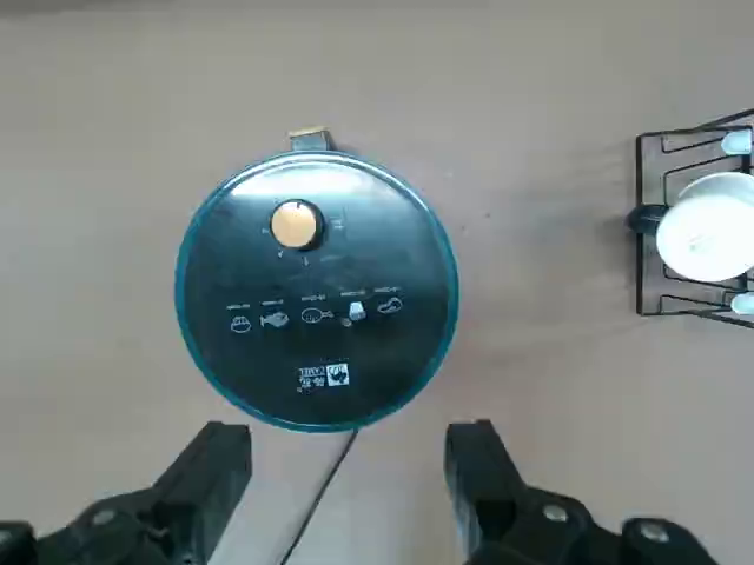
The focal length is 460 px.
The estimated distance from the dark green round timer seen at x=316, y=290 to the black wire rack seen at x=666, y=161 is 488 millimeters.
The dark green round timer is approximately 207 millimeters in width.
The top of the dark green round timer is 286 millimeters above the table.
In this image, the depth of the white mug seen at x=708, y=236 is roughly 440 millimeters.
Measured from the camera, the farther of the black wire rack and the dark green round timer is the black wire rack.
